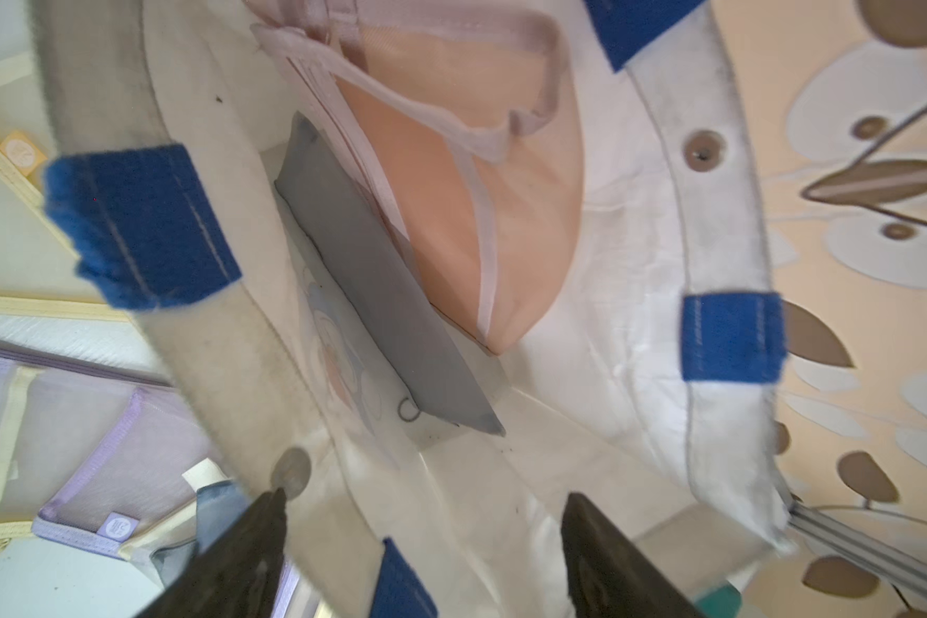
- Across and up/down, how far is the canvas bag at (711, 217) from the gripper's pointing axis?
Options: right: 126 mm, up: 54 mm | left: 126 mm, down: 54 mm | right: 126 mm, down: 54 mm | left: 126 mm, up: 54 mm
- right: 126 mm, up: 54 mm
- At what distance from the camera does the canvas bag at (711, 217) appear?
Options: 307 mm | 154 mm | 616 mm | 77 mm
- 154 mm
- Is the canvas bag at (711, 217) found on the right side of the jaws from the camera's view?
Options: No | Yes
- Yes
